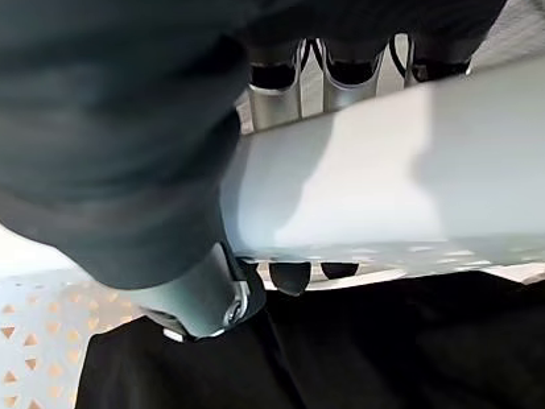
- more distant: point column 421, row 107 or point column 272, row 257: point column 272, row 257
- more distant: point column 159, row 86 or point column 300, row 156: point column 300, row 156
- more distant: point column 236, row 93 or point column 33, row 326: point column 33, row 326
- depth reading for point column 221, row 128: 0.07 m
